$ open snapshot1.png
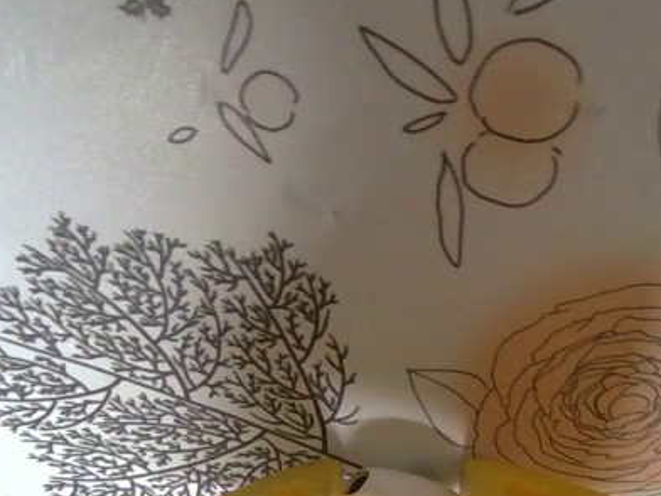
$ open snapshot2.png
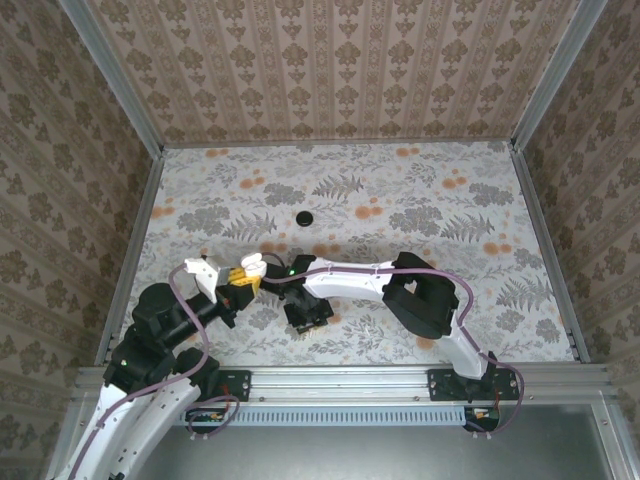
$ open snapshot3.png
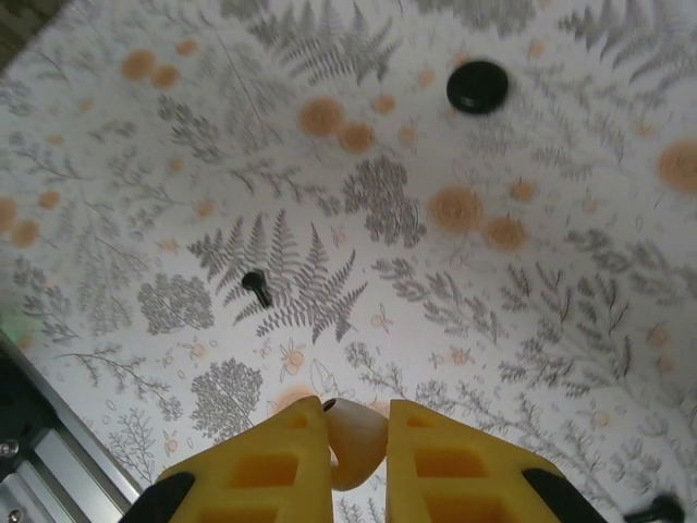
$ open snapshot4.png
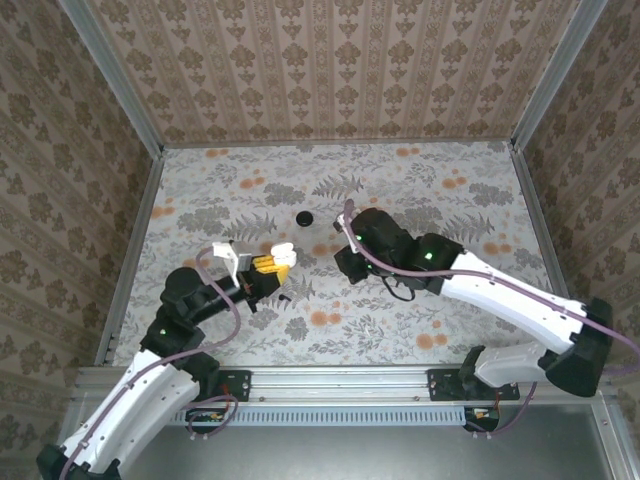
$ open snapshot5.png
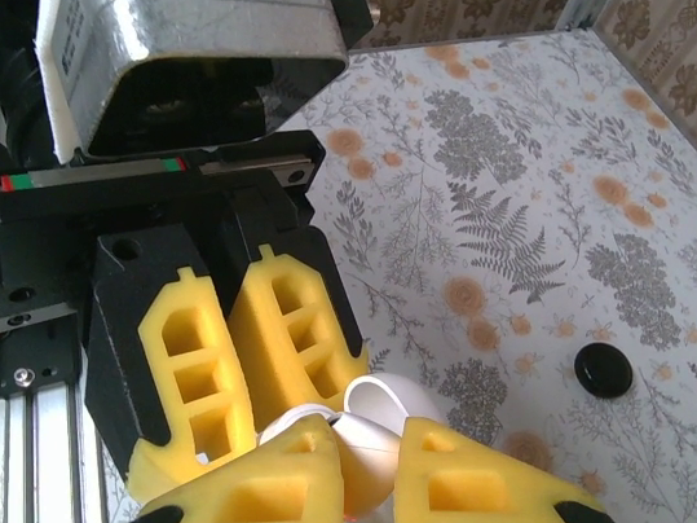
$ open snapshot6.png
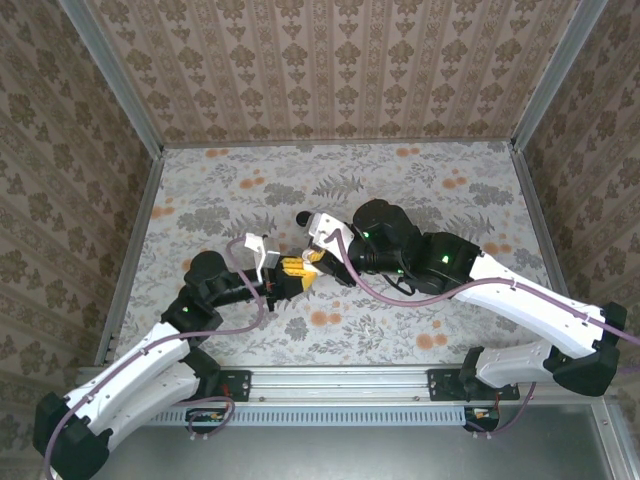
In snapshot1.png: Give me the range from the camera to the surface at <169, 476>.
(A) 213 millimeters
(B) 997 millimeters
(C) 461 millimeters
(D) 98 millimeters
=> D
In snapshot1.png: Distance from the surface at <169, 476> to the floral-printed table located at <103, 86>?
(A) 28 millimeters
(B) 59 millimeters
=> B
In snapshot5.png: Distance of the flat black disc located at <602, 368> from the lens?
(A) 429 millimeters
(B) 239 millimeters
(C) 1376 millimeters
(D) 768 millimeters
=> A
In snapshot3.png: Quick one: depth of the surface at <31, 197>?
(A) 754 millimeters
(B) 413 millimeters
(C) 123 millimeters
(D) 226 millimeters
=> B
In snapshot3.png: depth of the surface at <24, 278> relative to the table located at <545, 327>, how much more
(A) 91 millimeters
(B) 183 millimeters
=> A
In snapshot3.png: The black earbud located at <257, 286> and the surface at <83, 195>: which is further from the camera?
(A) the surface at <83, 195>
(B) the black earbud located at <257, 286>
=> A
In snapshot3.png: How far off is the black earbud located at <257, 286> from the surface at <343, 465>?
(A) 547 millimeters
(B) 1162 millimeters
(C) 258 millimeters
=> C
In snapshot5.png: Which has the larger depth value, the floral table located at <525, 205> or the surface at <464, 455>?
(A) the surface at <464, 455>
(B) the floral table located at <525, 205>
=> B
